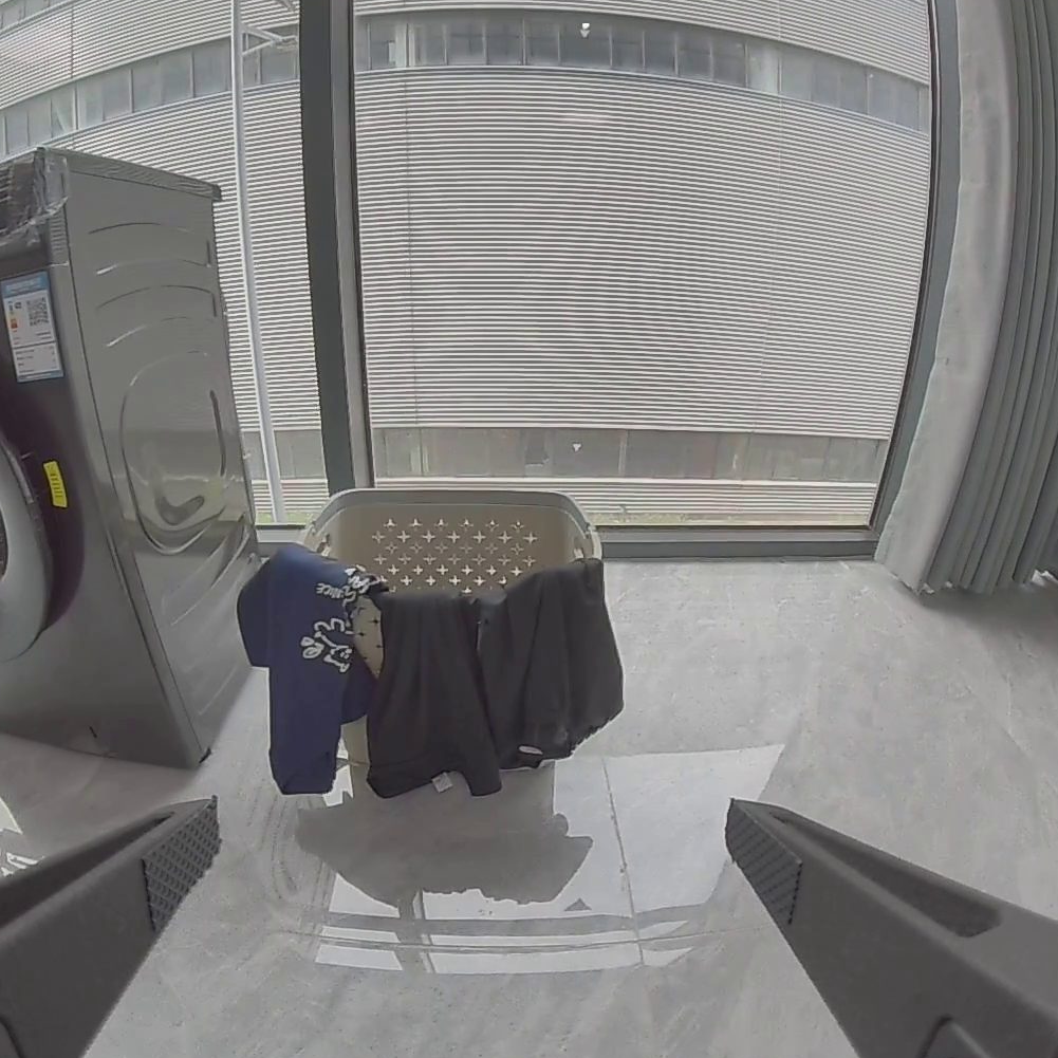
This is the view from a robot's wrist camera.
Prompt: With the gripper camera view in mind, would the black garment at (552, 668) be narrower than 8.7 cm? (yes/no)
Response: No

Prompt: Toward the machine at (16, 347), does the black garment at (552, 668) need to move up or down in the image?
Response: Up

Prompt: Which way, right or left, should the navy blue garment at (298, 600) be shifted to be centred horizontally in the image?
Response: Right

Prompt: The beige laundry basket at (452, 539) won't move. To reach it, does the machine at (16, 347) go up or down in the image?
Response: Down

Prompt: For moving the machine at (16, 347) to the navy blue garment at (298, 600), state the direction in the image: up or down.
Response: Down

